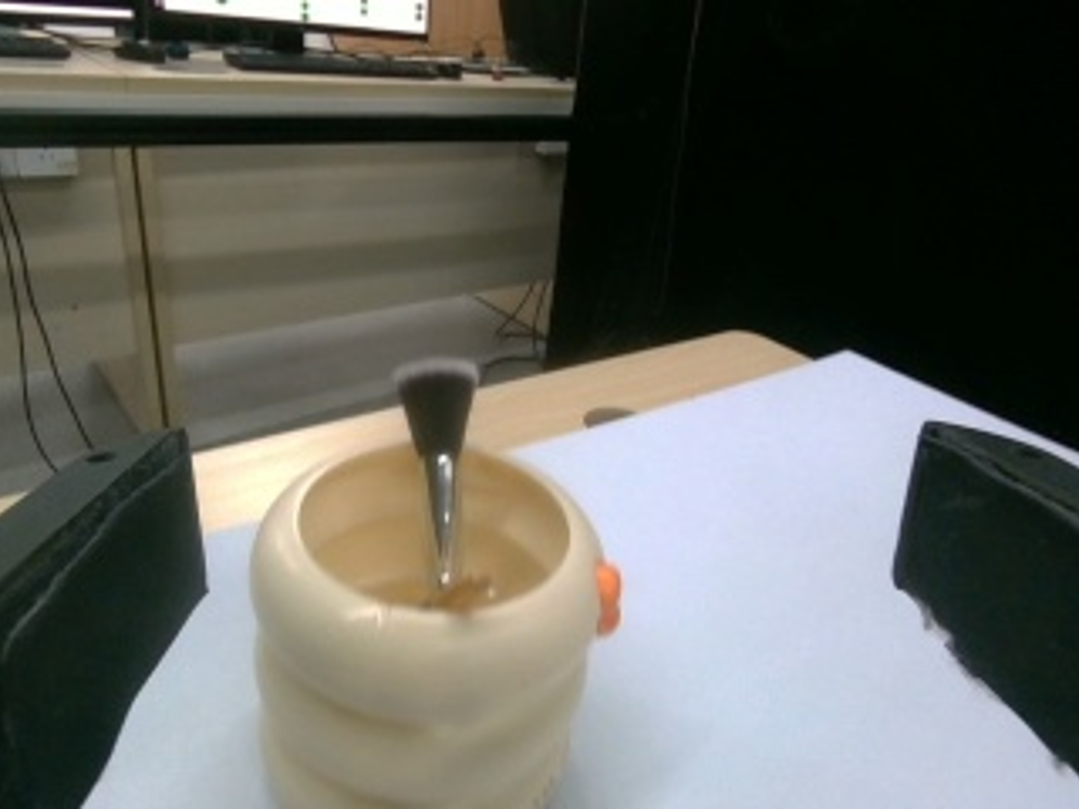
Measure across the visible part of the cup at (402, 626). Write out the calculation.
True size: about 8.9 cm
Opposite edges: (261, 626), (595, 626)
Apparent size = 595 - 261 = 334 px
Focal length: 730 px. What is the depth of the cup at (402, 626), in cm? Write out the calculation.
Distance = focal length * true size / apparent size = 730 * 8.9 / 334 = 19.5 cm
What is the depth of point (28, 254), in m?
1.19
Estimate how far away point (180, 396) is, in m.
1.49
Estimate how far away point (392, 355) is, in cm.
193.9
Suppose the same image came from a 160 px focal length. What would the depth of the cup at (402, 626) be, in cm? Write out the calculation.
Distance = focal length * true size / apparent size = 160 * 8.9 / 334 = 4.3 cm
